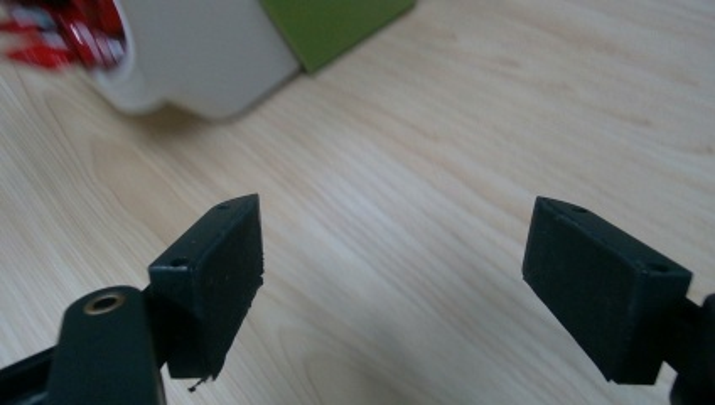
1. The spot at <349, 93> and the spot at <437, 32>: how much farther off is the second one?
40 millimetres
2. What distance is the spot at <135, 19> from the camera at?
146 millimetres
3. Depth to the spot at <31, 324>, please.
147 millimetres
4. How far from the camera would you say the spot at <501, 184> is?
189 millimetres
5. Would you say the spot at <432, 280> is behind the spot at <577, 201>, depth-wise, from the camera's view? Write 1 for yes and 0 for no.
0
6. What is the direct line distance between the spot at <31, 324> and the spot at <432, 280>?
166 millimetres
